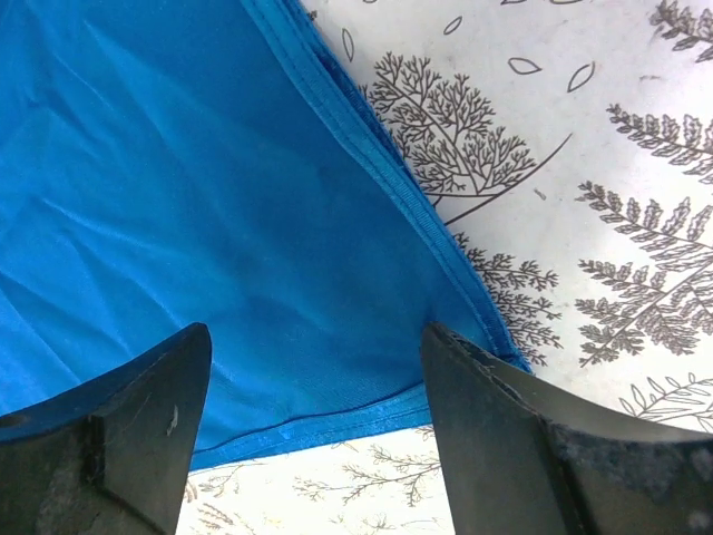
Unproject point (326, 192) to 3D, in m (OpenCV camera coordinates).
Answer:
(-0.009, -0.022, 0.139)

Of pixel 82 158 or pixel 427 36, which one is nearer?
pixel 427 36

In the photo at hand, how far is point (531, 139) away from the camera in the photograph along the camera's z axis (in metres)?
0.12

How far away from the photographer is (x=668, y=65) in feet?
0.34

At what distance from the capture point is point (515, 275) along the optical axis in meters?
0.14

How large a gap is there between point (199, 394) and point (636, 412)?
0.13 meters

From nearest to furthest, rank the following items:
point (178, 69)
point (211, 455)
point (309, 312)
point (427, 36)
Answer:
point (427, 36)
point (178, 69)
point (309, 312)
point (211, 455)

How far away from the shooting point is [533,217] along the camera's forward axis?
0.419ft

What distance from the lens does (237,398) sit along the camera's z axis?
0.20 meters

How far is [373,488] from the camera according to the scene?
0.20 metres

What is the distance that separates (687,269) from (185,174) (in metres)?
0.14

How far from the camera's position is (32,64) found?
0.15m

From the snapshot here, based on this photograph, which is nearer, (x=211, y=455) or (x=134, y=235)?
(x=134, y=235)

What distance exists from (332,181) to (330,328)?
2.02 inches

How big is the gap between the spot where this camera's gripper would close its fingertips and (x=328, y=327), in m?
0.01

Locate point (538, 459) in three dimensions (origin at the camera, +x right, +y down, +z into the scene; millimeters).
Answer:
(26, 28, 71)

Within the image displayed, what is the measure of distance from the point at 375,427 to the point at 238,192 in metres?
0.10

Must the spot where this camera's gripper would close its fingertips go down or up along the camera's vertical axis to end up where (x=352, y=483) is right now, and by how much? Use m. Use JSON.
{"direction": "down", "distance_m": 0.072}

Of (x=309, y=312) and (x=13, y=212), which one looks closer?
(x=309, y=312)

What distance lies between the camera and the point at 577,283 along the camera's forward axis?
0.13 m

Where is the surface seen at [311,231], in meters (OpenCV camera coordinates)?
(-0.014, -0.011, 0.146)

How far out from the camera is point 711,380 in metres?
0.13

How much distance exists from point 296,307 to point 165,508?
7.6cm

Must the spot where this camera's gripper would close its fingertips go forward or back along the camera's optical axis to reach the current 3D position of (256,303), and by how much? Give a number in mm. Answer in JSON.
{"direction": "forward", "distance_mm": 20}

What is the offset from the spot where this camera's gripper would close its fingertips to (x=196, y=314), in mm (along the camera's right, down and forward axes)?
(-49, -2, 34)

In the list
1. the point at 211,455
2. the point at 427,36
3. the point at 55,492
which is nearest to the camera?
the point at 55,492

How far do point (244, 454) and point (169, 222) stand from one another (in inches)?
4.60
